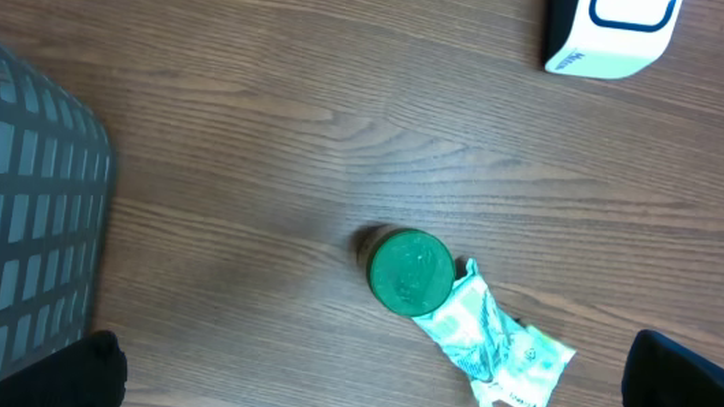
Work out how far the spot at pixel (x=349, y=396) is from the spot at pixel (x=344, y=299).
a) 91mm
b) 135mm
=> a) 91mm
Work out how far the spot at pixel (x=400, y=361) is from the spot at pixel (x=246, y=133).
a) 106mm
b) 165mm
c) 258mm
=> c) 258mm
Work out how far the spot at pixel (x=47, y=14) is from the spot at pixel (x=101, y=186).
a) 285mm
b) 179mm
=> b) 179mm
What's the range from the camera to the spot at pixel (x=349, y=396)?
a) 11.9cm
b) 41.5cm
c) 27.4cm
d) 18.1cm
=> b) 41.5cm
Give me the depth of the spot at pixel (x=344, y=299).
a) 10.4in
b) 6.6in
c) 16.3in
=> c) 16.3in
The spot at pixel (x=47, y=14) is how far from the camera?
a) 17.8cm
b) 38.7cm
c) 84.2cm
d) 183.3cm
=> b) 38.7cm
